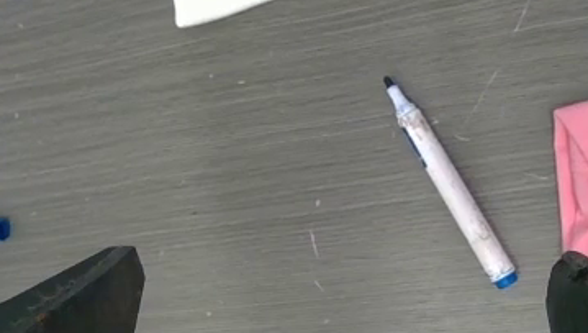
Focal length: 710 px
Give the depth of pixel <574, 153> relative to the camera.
Around 37.6 centimetres

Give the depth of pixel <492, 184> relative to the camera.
Around 40.2 centimetres

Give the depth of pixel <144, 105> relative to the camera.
Around 48.0 centimetres

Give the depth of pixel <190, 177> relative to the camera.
Around 46.8 centimetres

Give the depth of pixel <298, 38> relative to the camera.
Around 44.3 centimetres

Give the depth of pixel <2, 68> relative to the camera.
Around 51.9 centimetres

